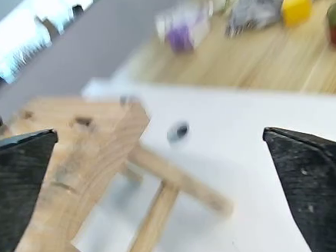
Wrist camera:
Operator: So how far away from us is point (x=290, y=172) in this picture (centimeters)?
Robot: Its depth is about 8.4 cm.
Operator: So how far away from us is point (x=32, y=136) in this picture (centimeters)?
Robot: Its depth is about 8.4 cm.
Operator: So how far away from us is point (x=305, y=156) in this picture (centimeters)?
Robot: Its depth is about 7.5 cm.
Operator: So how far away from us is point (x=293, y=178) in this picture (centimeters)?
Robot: Its depth is about 8.2 cm.
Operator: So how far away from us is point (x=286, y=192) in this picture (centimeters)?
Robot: Its depth is about 8.7 cm.
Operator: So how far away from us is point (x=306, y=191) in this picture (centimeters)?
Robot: Its depth is about 7.5 cm.
